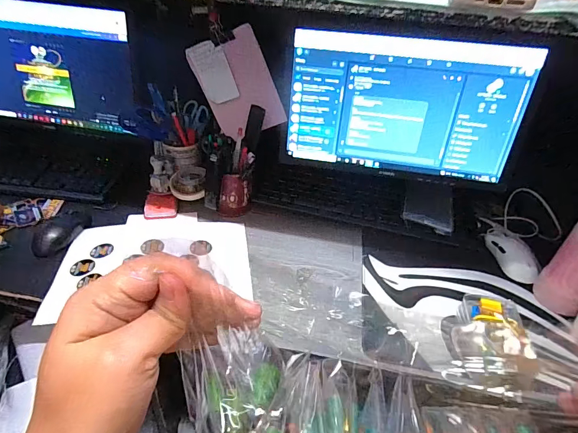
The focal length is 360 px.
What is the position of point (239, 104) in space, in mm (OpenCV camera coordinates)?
(-95, -219, 697)

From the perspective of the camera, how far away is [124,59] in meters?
0.71

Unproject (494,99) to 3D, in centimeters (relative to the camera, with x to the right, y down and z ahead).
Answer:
(36.2, -20.6, 63.7)

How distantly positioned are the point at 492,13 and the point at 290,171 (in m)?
0.45

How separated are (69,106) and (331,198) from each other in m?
0.60

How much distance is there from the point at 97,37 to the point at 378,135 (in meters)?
0.58

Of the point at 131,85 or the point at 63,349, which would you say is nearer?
the point at 63,349

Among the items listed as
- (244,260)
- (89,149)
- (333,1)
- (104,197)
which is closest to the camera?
(333,1)

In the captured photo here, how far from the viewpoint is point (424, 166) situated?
2.304 ft

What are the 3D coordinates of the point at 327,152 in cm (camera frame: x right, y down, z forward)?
(7.9, -12.9, 72.7)

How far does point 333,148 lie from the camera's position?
0.72 metres

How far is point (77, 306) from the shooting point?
0.559 ft

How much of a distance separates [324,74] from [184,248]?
1.332 ft

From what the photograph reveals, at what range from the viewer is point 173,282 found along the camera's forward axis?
0.600 feet

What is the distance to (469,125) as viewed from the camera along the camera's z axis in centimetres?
66.2

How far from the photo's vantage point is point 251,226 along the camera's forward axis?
2.291ft

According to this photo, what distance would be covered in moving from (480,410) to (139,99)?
0.75m

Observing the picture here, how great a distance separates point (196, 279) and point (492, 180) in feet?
2.21

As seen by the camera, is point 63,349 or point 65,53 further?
point 65,53

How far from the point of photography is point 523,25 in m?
0.38

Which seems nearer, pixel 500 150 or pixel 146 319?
pixel 146 319

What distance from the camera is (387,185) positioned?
735mm

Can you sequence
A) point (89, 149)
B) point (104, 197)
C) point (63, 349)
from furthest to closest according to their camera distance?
point (89, 149)
point (104, 197)
point (63, 349)
